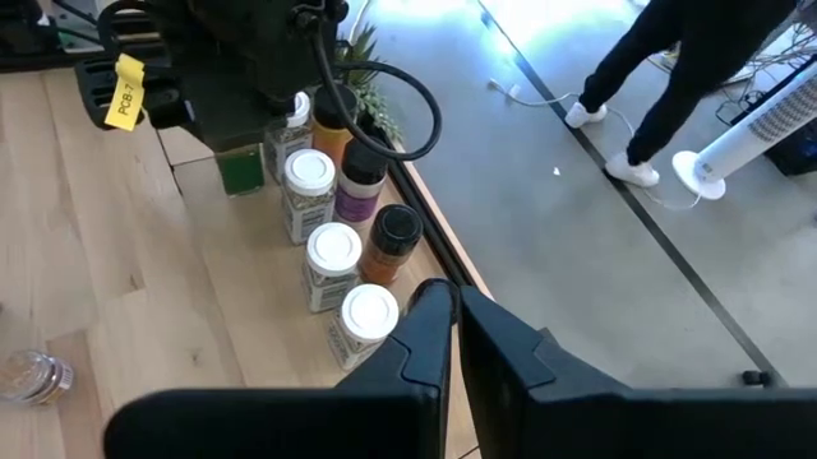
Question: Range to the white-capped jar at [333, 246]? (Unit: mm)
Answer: It's roughly 338mm from the lens.

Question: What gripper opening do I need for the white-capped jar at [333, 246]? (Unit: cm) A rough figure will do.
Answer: I'd estimate 4cm.

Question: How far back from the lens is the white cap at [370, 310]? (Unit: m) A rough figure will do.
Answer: The camera is 0.32m from the white cap at [370, 310].

